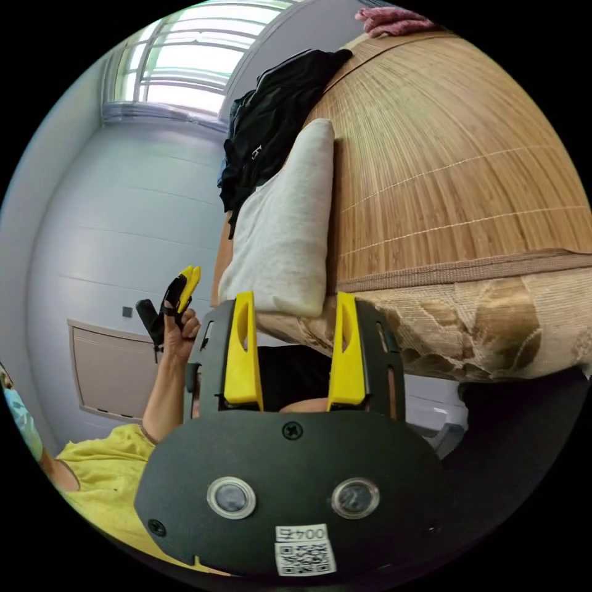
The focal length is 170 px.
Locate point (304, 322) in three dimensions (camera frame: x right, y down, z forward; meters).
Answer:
(0.013, 0.037, 0.282)

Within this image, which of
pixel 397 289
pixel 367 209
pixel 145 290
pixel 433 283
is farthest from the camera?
pixel 145 290

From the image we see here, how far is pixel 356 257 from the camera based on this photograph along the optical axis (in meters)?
0.197

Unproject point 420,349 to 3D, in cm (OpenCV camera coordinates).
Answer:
(12.1, 4.9, 13.8)

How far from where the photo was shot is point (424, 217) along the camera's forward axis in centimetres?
12.8

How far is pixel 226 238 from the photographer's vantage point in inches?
45.22

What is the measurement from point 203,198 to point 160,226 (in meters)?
0.643

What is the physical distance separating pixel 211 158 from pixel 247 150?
2.042 metres

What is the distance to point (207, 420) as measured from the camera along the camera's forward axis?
0.045 metres

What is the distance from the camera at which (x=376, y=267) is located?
6.72 inches

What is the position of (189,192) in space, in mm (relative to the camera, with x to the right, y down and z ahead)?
(-1341, -1321, 1630)

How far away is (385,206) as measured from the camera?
0.550ft

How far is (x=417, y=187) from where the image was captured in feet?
0.436

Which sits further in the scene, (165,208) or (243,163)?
(165,208)

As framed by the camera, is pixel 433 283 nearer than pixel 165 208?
Yes

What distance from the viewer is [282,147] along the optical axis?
48.9 centimetres

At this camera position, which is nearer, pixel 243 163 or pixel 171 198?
pixel 243 163

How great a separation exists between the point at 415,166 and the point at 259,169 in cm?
64.4

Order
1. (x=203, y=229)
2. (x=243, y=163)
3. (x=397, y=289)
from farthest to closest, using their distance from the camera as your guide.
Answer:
(x=203, y=229) > (x=243, y=163) > (x=397, y=289)

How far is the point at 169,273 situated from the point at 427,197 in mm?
2084

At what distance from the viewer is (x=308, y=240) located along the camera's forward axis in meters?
0.213

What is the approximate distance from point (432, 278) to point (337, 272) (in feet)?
0.395

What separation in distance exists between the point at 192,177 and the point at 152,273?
52.36 inches
